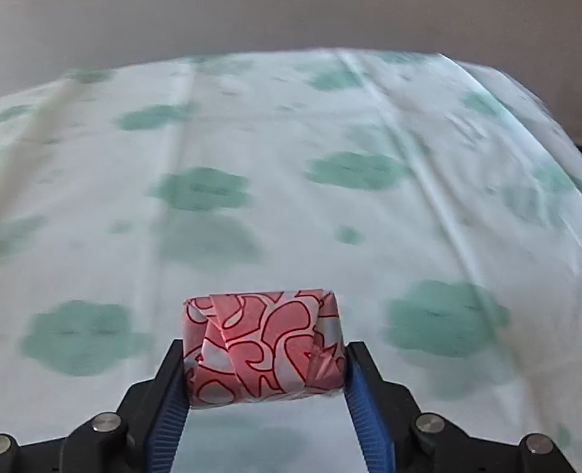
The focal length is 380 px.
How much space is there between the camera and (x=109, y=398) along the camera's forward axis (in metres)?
0.146

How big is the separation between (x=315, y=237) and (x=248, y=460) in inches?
4.87

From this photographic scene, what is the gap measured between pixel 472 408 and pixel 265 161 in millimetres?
200

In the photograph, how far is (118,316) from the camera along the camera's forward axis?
0.573 feet

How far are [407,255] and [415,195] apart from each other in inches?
2.11

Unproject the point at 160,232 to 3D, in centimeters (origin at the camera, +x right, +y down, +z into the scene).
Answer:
(-7.6, -0.3, 21.5)

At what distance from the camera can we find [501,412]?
14.3 centimetres

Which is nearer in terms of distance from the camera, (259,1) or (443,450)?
(443,450)

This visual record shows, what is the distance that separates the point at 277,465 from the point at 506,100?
40.7cm

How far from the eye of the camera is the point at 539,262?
0.670ft

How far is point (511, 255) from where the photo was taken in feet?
0.681

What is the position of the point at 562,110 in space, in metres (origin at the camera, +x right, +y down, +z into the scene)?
(1.052, -0.488, 1.145)

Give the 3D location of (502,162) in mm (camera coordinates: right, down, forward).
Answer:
(173, -61, 274)

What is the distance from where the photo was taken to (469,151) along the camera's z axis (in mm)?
282

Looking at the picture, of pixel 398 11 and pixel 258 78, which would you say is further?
pixel 398 11

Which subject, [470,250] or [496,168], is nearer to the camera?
[470,250]

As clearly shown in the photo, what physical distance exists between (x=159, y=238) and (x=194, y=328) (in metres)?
0.117

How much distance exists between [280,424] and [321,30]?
1.061 meters

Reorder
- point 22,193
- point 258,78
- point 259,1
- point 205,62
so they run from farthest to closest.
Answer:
point 259,1 > point 205,62 > point 258,78 > point 22,193

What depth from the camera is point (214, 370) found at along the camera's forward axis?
0.332ft

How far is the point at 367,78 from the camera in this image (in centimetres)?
36.6

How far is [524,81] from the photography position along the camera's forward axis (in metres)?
1.076

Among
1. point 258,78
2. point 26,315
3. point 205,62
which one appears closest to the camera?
point 26,315
